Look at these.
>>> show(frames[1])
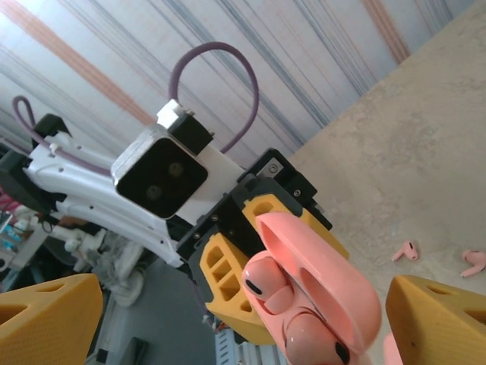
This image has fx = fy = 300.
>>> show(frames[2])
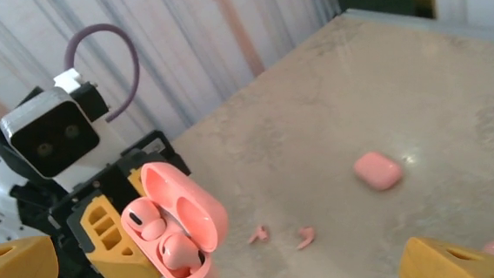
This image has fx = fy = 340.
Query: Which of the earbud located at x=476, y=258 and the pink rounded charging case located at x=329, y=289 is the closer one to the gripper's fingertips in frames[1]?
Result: The pink rounded charging case.
